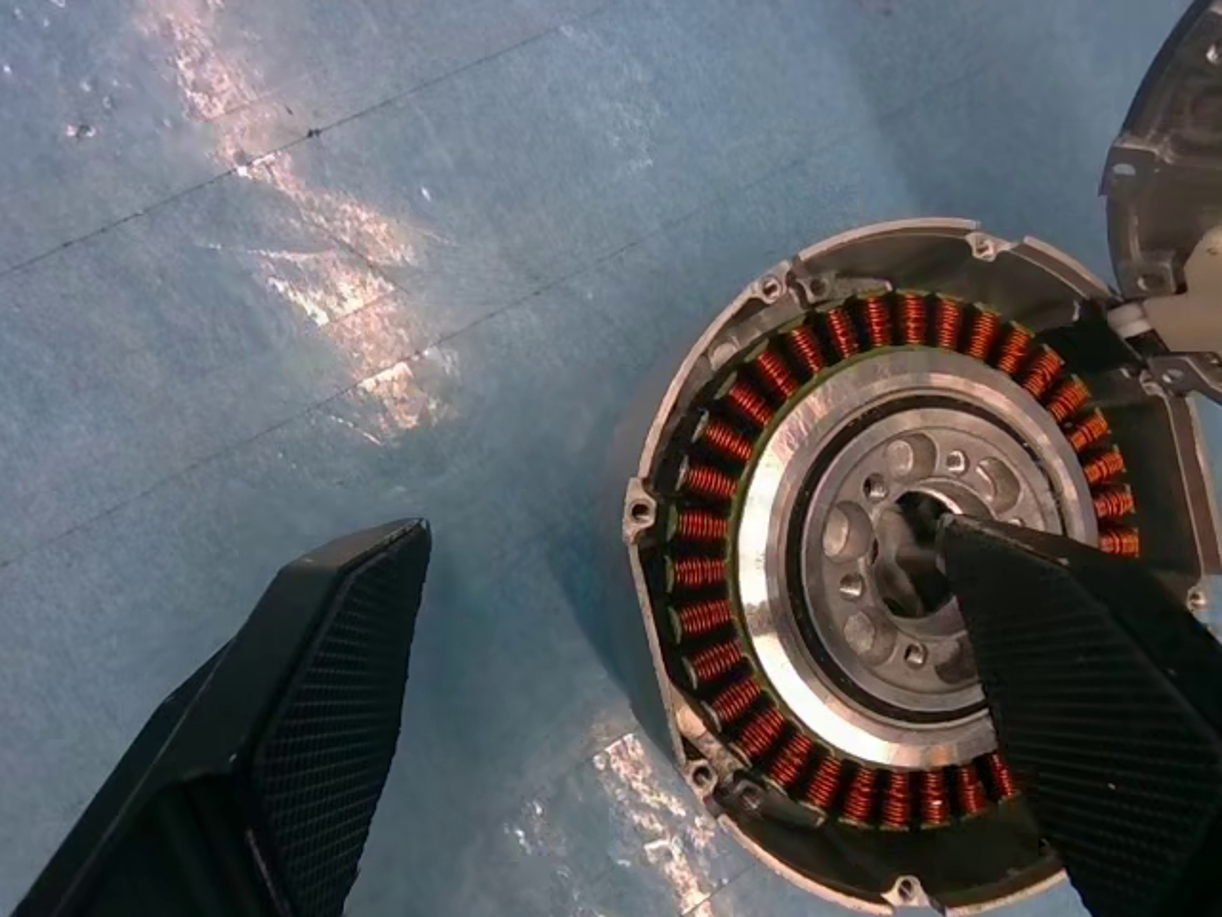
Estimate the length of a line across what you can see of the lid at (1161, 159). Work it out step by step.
True size ≈ 3.5 cm
Endpoints: (1161, 48), (1161, 295)
Size in pixels = 295 − 48 = 247 px
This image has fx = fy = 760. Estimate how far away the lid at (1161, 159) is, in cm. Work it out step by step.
Depth = focal length × true size ÷ size in pixels = 760 × 3.5 ÷ 247 = 10.8 cm
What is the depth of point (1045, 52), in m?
0.157
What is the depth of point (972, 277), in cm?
11.2
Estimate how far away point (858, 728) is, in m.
0.100
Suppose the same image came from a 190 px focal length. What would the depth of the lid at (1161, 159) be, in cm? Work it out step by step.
Depth = focal length × true size ÷ size in pixels = 190 × 3.5 ÷ 247 = 2.7 cm
